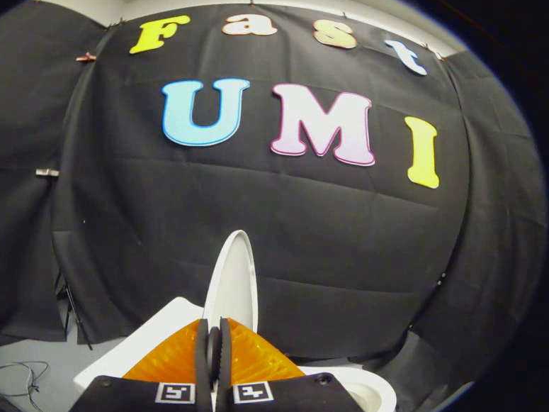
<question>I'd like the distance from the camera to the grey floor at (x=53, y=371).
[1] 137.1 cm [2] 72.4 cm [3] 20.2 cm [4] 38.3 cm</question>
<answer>4</answer>
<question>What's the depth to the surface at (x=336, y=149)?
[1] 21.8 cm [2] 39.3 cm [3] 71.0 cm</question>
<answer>3</answer>
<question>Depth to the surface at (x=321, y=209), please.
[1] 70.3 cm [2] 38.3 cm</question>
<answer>1</answer>
